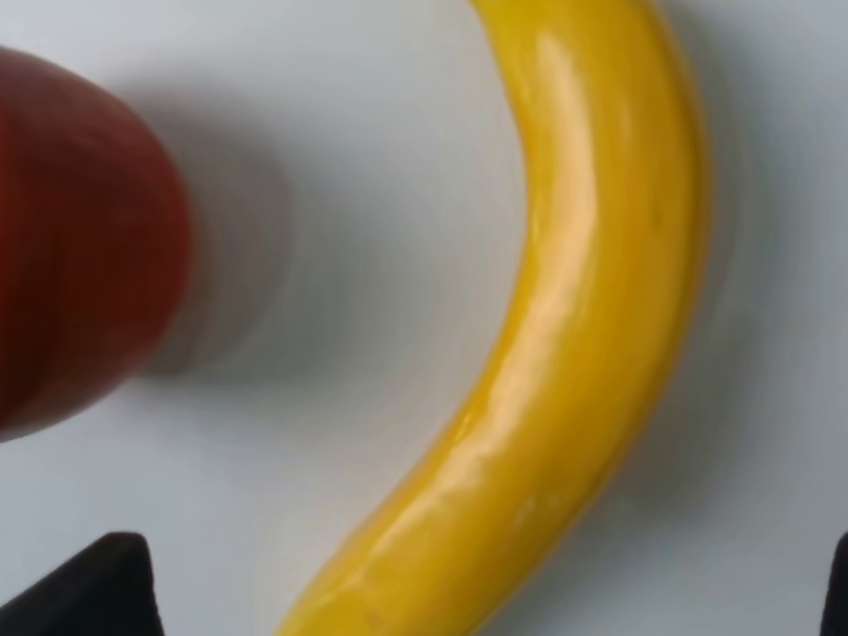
hmm, the apple at <71, 242>... left of my hand or right?
Answer: That's left.
Forward gap along the gripper's pointing direction between gripper tips and the banana at <567, 357>?
Answer: Something like 4.6 cm.
Find the gripper-frame vertical offset from the pointing axis to the banana at <567, 357>.
Answer: Just 1.2 cm up.
need the TCP aimed at the apple at <71, 242>, camera frame up or down?
Answer: Up.
How far past the fingertips, in the pointing direction, is the apple at <71, 242>?
Answer: About 4.6 cm along the axis.
If the gripper were to line up with the banana at <567, 357>, would it shift left or right?
Answer: I'd say right.
